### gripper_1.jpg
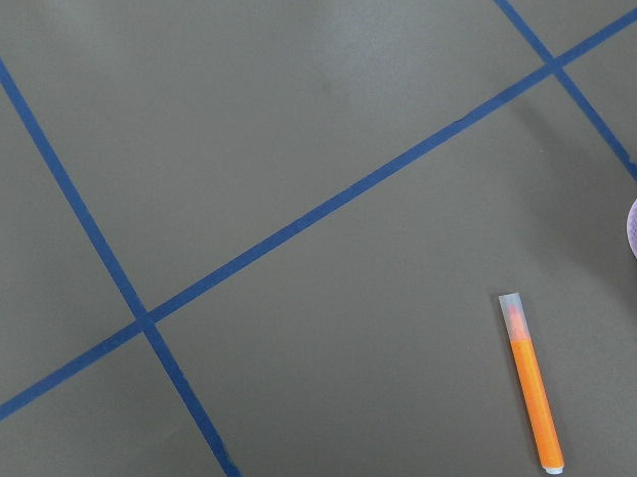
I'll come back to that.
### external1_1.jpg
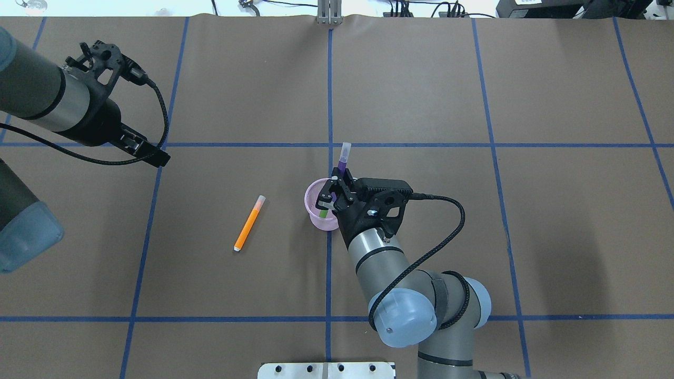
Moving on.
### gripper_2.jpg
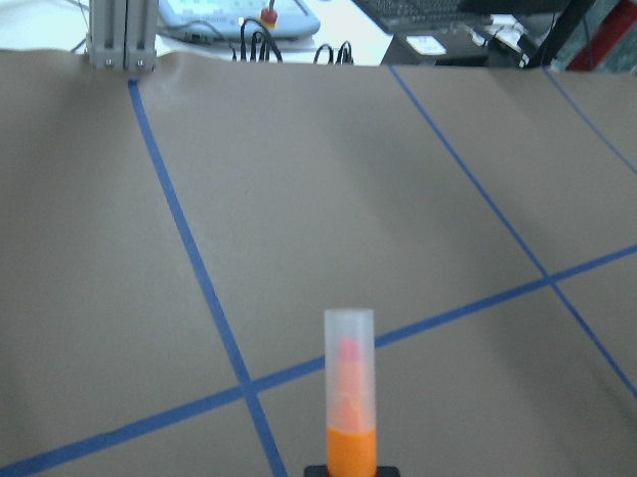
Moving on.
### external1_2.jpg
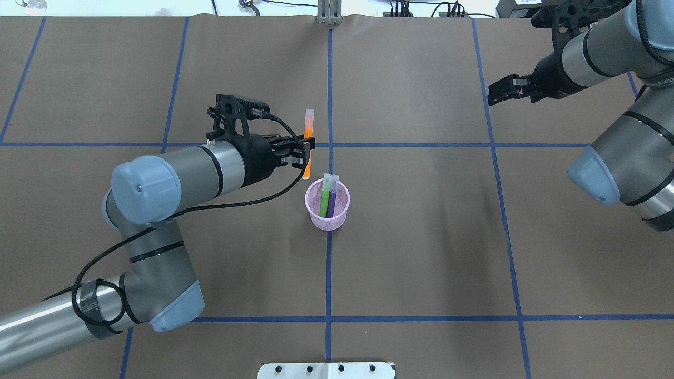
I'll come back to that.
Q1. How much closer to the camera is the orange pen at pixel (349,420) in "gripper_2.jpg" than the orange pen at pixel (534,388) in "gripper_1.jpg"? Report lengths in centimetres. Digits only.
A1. 20.7

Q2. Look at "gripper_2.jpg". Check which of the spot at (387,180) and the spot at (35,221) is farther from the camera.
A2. spot at (387,180)

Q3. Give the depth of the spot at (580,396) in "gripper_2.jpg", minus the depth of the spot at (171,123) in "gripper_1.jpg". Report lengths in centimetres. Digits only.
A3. 7.6

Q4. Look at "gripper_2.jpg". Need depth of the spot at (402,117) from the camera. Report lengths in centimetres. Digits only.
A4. 67.5

